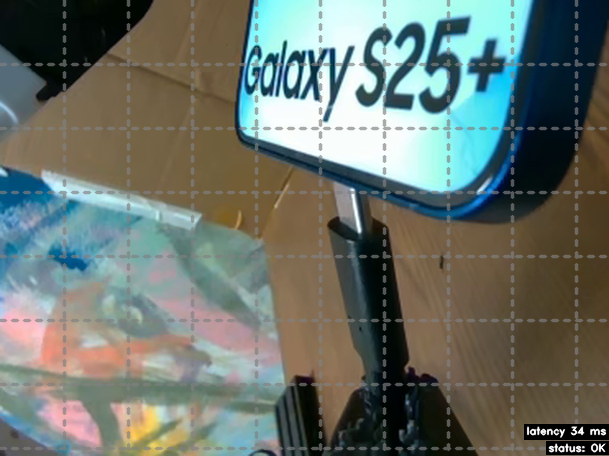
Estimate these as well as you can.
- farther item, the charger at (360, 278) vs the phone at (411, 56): charger
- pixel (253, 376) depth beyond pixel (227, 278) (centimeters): 19.8
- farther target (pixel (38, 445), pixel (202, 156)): pixel (202, 156)
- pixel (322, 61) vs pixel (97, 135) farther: pixel (97, 135)
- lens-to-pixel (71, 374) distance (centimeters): 114.3
